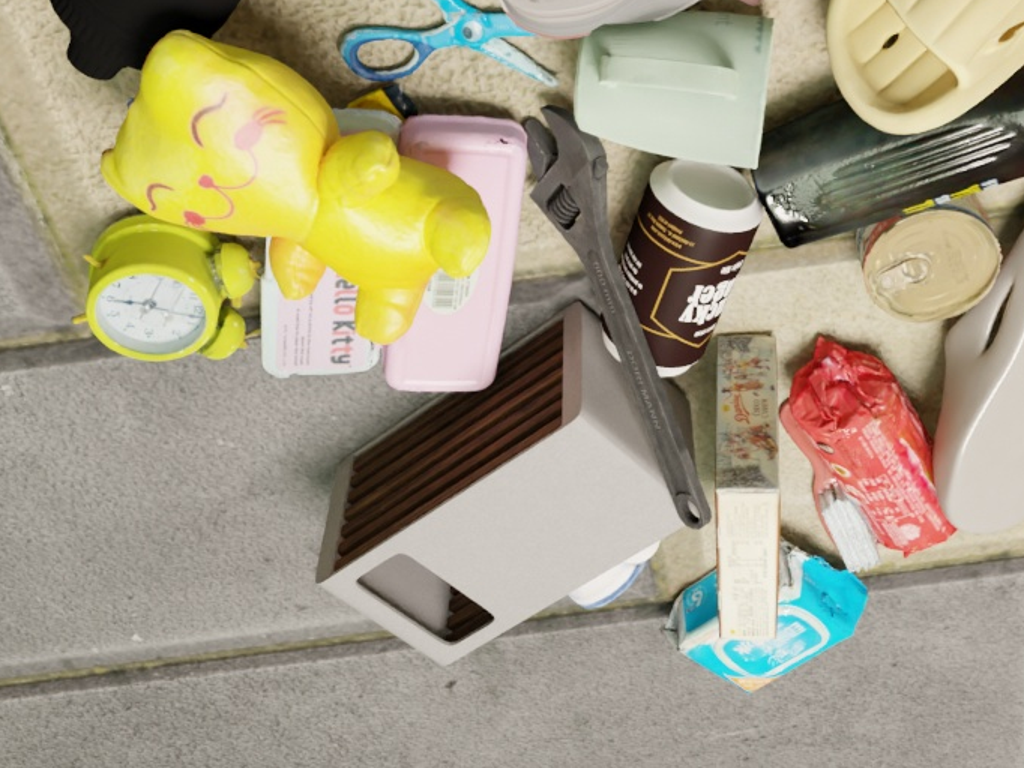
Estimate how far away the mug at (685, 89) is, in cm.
75.1
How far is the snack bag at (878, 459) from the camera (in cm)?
94.8
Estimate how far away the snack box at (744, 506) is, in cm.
91.3
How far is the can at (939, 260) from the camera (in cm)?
86.9
